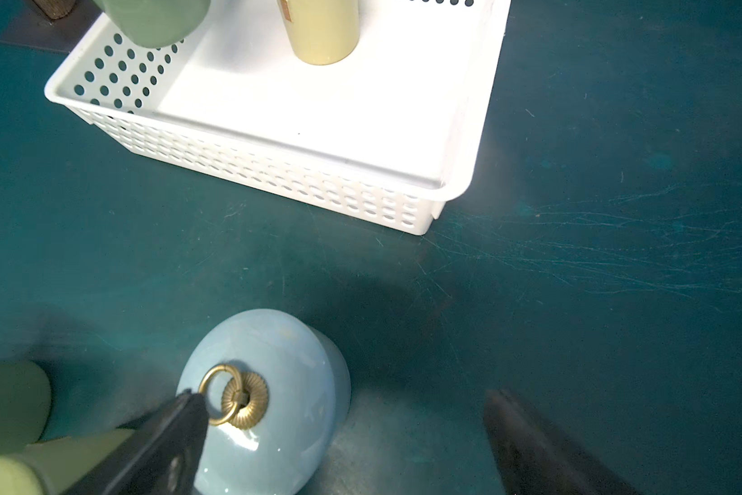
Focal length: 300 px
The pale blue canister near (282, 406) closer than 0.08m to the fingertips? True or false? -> True.
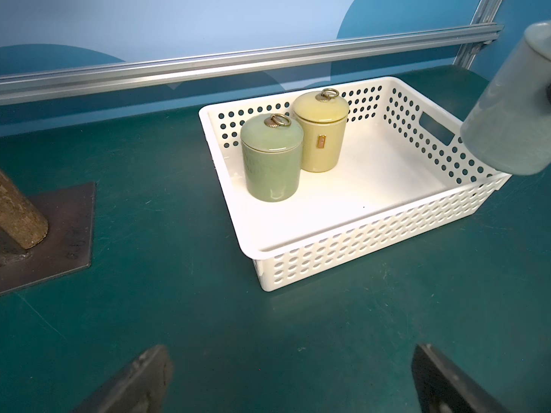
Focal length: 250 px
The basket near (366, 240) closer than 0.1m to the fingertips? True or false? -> False.
